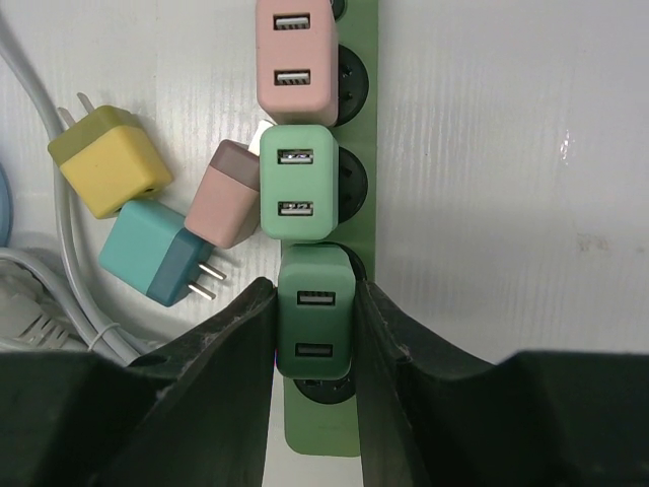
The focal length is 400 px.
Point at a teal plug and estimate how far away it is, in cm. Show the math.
Pixel: (298, 157)
Opposite edges: (299, 126), (299, 239)
Size in the image = 239 - 126 = 113 px
Actual size ≈ 3.9 cm
Distance from the camera = focal length * actual size / size in the image = 400 * 3.9 / 113 = 13.8 cm
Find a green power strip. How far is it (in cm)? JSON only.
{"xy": [318, 428], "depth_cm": 20.0}
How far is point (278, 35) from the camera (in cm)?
13.4
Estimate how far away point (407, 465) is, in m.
0.071
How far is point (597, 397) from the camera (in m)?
0.032
